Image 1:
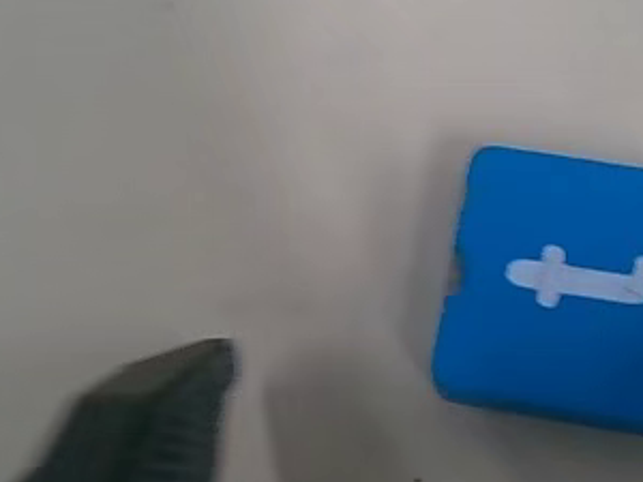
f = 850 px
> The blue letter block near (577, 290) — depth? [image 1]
9.7 cm.
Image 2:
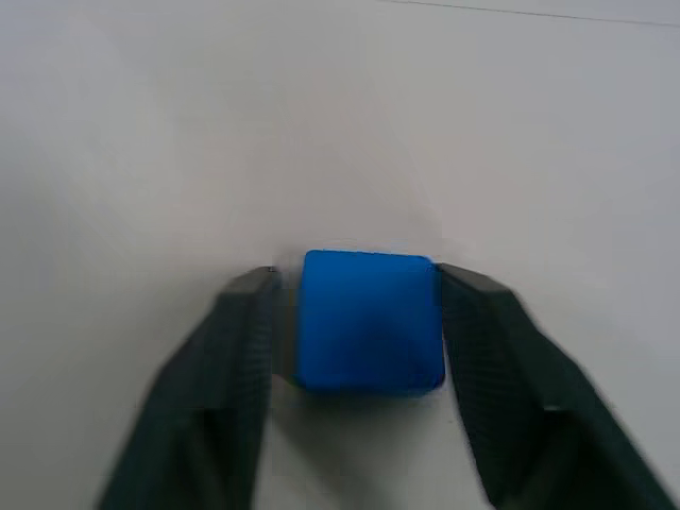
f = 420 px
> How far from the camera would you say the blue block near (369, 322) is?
8.9 cm.
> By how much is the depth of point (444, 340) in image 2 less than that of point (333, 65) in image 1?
3.5 cm.
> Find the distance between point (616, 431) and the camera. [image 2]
6.2 cm.
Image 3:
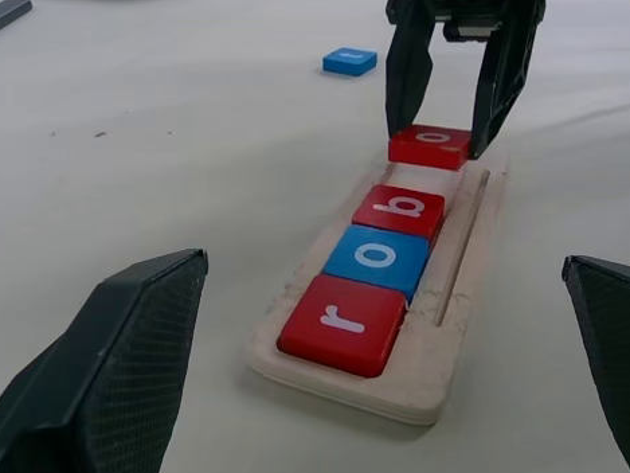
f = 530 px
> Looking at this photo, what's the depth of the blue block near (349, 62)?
36.1 cm.
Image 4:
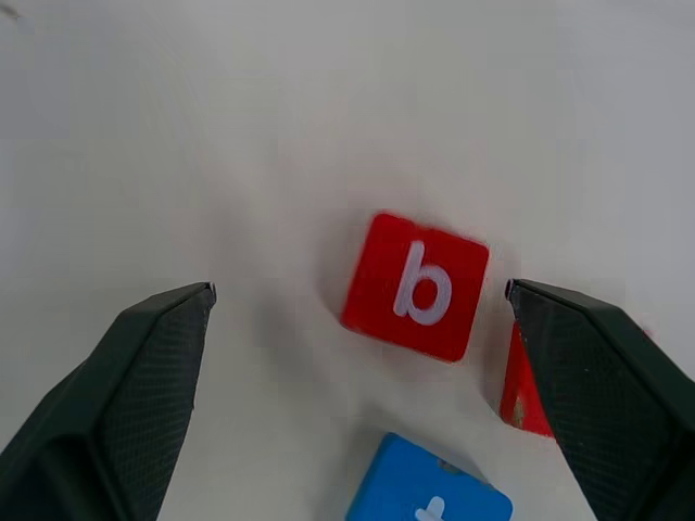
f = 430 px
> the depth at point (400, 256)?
11.6 cm.
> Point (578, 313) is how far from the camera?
7.6 cm.
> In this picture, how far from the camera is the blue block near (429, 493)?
10.6 cm.
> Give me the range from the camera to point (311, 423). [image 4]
11.6 cm.
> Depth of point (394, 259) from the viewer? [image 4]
11.6 cm.
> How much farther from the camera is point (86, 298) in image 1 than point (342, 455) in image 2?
3.0 cm.
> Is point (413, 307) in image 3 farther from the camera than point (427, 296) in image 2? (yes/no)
Yes.
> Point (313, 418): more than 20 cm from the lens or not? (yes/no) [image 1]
No.
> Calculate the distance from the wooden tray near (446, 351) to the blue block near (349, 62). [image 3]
26.2 cm.
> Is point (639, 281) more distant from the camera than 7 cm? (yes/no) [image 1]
Yes.
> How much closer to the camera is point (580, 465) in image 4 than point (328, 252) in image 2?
2.4 cm.
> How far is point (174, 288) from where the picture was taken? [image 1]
11.7 cm.
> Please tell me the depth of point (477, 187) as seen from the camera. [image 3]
21.6 cm.
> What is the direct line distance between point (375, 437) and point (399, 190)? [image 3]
10.3 cm.
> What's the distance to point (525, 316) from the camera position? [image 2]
7.1 cm.
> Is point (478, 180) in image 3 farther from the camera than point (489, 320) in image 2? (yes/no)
Yes.
